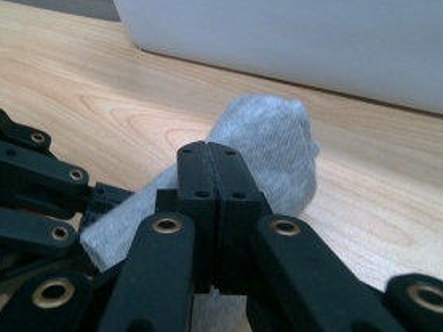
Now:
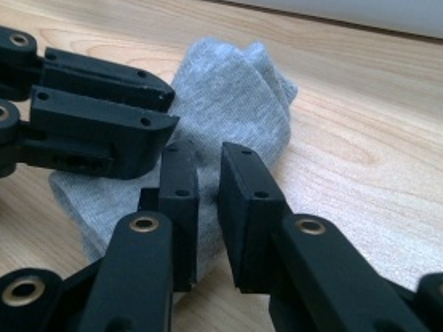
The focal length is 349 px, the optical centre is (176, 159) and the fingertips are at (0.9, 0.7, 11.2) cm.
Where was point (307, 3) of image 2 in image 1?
[333, 80]
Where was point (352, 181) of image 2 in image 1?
[394, 263]
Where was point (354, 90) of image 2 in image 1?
[387, 168]
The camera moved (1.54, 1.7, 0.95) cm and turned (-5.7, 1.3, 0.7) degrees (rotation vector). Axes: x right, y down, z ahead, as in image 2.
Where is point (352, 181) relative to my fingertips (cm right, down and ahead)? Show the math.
Match in image 1: (394, 263)
Lens distortion: small
With the camera's turn undone = (394, 263) rotated by (5.7, -1.3, -0.7) degrees = (379, 223)
Parallax in y = 223 − 181 = 42 px
Pixels from centre = 223 − 159 = 64 px
Depth = (focal length × move down − pixels from centre × move ahead) / parallax = (349 × 1.7 − 64 × 0.95) / 42 = (593.3 − 60.8) / 42 = 532.5 / 42 = 12.7 cm
Right of the camera = (x − centre x) × depth / focal length = (352 − 176) × 12.7 / 349 = 6.4 cm
Down from the camera = (y − centre y) × depth / focal length = (181 − 159) × 12.7 / 349 = 0.8 cm
From the fingertips = (right, down, depth) − fingertips = (6.4, 0.8, 12.7) − (0.9, 0.7, 11.2) = (5.5, 0.1, 1.5) cm
Between the fingers? no
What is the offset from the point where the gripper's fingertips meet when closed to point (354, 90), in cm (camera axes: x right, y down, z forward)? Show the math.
Match in image 1: (387, 168)
Lens distortion: small
With the camera's turn undone = (387, 168) rotated by (5.7, -1.3, -0.7) degrees = (377, 131)
Parallax in y = 131 − 90 = 41 px
Pixels from centre = 131 − 159 = -28 px
Depth = (focal length × move down − pixels from centre × move ahead) / parallax = (349 × 1.7 − (-28) × 0.95) / 41 = (593.3 − (-26.6)) / 41 = 619.9 / 41 = 15.1 cm
Right of the camera = (x − centre x) × depth / focal length = (354 − 176) × 15.1 / 349 = 7.7 cm
Down from the camera = (y − centre y) × depth / focal length = (90 − 159) × 15.1 / 349 = -3.0 cm
From the fingertips = (right, down, depth) − fingertips = (7.7, -3.0, 15.1) − (0.9, 0.7, 11.2) = (6.8, -3.7, 3.9) cm
Between the fingers? no
